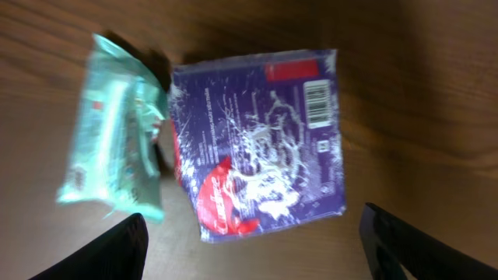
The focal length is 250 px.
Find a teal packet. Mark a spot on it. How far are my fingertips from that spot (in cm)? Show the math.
Where the fingertips would meet: at (246, 231), depth: about 9.5 cm
Teal packet: at (113, 170), depth: about 17.6 cm
Ahead = object depth - fingertip depth = 17.6 - 9.5 = 8.1 cm
Right of the fingertips: about -9.3 cm
Down from the fingertips: about -1.3 cm
Distance = sqrt(ahead^2 + right^2 + down^2) = sqrt(8.1^2 + (-9.3)^2 + (-1.3)^2) = 12.4 cm
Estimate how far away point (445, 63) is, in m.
0.26
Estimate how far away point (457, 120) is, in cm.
27.3
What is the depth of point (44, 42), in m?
0.19
